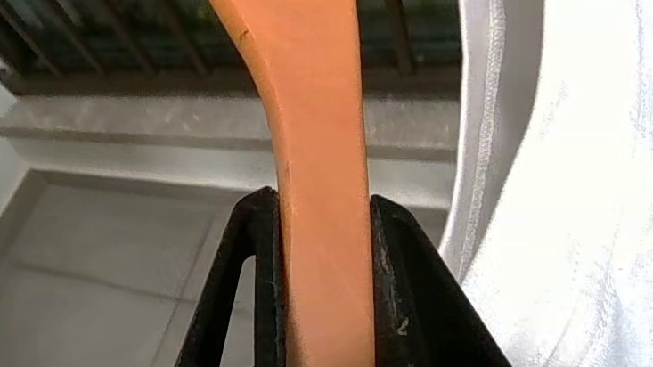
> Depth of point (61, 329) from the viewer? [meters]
1.25 meters
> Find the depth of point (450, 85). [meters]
0.91 meters
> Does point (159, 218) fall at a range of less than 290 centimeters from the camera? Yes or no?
yes
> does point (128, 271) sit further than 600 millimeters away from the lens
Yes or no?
yes
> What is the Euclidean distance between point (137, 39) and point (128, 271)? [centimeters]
53 centimeters
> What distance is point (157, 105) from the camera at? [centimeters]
115 centimeters
